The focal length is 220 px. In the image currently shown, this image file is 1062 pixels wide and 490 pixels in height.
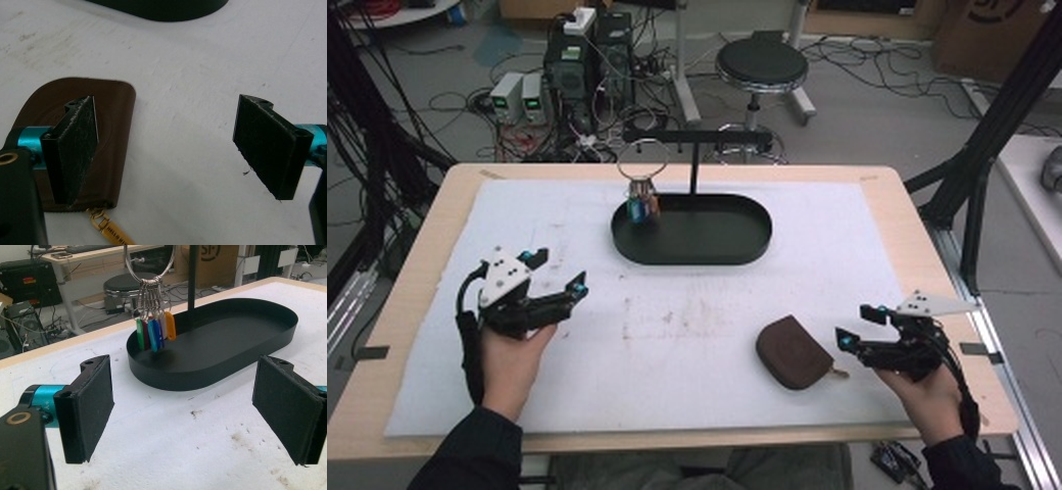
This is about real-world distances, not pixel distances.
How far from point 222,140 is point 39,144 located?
0.432 feet

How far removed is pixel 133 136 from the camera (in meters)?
0.180

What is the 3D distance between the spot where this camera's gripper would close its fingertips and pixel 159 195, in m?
0.057

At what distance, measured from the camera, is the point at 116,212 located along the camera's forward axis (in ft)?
0.480

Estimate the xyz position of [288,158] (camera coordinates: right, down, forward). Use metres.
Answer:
(0.043, 0.012, 0.079)

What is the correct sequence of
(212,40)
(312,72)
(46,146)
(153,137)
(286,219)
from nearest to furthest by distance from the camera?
(46,146) < (286,219) < (153,137) < (312,72) < (212,40)

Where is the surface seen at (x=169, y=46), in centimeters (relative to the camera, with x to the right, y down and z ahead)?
(0.7, -8.4, 24.6)

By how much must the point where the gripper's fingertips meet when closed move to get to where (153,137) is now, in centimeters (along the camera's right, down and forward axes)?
(-0.9, 0.3, 6.6)

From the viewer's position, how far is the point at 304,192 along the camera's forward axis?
0.148 m

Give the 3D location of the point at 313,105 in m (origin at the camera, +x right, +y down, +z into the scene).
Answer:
(0.121, -0.014, 0.188)

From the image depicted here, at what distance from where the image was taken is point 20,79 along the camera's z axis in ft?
0.756

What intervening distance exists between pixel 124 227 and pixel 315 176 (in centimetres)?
13.1

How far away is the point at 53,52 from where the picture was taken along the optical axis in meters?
0.254

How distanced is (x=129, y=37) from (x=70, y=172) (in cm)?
21.9

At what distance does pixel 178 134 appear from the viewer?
0.588 feet

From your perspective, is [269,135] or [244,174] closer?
[269,135]

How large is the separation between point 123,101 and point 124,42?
0.381ft

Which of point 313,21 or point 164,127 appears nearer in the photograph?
point 164,127

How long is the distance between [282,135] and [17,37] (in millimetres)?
330

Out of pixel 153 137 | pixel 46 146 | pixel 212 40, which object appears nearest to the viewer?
pixel 46 146

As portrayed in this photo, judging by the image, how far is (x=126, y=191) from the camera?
154 millimetres

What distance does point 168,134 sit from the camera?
0.589 ft

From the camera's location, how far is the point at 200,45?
0.244 metres

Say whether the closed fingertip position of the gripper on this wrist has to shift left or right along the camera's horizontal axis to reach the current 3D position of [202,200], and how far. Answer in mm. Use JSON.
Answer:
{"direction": "right", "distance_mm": 25}

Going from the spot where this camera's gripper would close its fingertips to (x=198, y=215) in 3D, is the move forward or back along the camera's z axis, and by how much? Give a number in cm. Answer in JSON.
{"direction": "forward", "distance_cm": 3.0}

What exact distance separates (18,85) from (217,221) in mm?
229

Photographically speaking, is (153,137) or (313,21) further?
(313,21)
